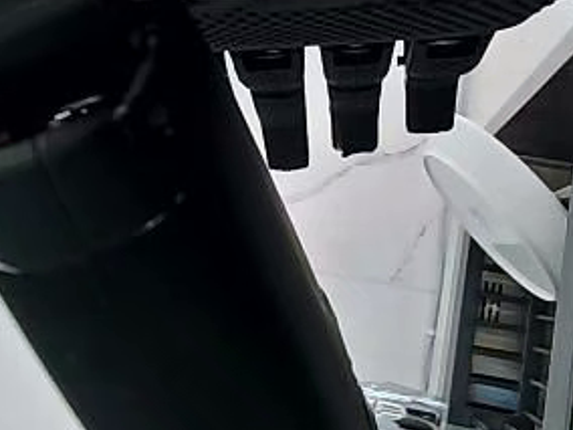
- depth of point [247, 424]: 75 mm
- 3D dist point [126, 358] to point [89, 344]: 4 mm
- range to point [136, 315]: 66 mm
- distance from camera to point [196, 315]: 68 mm
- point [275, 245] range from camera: 73 mm
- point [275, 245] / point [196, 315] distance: 13 mm
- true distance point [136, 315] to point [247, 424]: 21 mm
